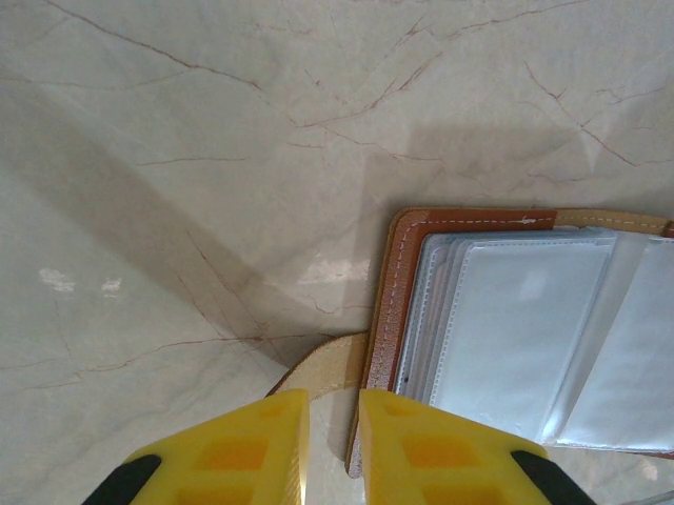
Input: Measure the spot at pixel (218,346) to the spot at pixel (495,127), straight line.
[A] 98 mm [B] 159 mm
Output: A
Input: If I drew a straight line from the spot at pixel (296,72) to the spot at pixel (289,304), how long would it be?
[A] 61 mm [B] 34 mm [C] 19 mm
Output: A
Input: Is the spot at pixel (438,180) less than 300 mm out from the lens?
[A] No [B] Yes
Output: B
